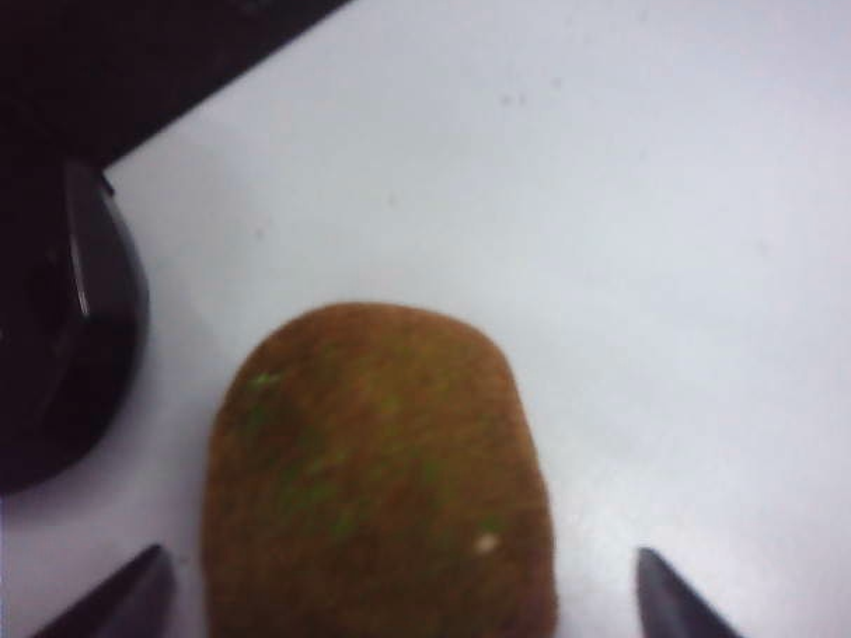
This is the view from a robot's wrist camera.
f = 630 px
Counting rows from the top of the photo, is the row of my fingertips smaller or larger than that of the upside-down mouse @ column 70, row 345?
larger
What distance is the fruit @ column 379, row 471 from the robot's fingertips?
around 16 millimeters
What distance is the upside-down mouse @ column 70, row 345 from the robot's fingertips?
around 65 millimeters
